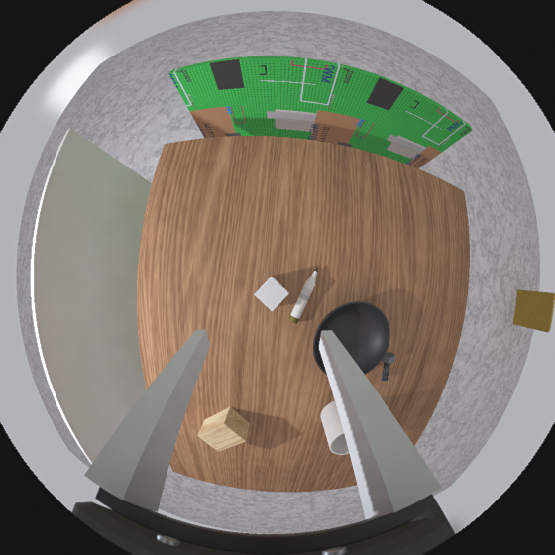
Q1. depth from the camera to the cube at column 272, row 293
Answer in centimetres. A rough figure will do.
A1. 31 centimetres

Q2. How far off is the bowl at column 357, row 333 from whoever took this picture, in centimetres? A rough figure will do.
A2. 34 centimetres

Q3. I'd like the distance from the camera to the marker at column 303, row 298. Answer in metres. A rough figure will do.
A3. 0.33 metres

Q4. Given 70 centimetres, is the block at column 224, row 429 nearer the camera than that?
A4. yes

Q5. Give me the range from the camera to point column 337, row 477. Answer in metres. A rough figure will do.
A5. 0.36 metres

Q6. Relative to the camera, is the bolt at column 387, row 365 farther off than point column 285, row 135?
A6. no

